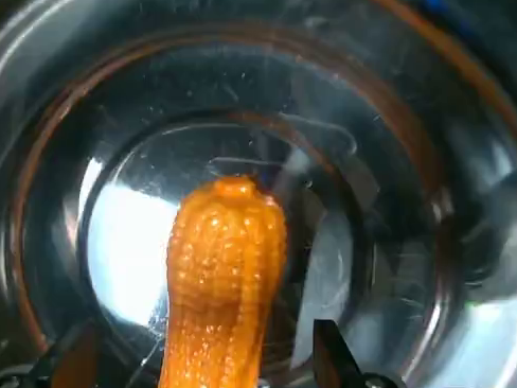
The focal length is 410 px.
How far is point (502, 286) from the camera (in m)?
0.167
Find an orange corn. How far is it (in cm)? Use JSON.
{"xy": [226, 244], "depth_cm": 15.3}
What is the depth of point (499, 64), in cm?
16.1
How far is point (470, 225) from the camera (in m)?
0.177
